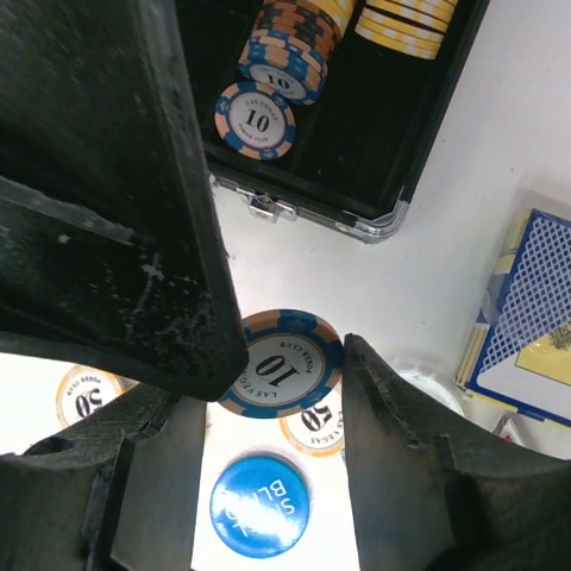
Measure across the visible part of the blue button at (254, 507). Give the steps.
Actual span ≈ 5.0 cm
Edges: (209, 507), (308, 507)
Span in pixels = 308 − 209 = 99 px
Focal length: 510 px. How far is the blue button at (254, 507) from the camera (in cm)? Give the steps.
Depth = focal length × actual span / span in pixels = 510 × 5.0 / 99 = 25.8 cm
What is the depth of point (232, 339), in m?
0.093
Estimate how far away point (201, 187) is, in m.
0.074
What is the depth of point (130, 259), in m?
0.078
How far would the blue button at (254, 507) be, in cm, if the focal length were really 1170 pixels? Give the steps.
Depth = focal length × actual span / span in pixels = 1170 × 5.0 / 99 = 59.1 cm
